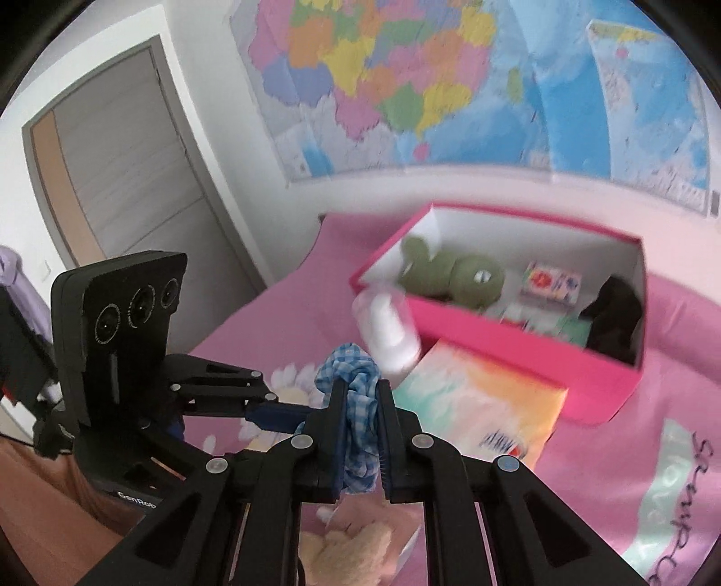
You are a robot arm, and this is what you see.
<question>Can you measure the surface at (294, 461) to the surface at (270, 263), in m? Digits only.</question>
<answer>1.470</answer>
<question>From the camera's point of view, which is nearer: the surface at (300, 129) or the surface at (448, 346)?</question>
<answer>surface at (448, 346)</answer>
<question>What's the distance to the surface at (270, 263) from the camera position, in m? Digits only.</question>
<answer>1.415</answer>
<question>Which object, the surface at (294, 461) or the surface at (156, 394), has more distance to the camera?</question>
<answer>surface at (156, 394)</answer>
